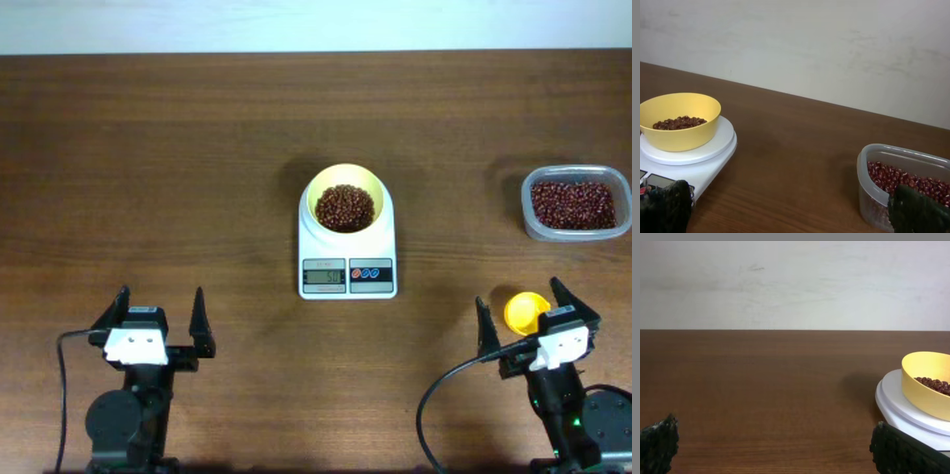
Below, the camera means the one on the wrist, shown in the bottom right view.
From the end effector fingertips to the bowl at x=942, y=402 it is 255 mm.
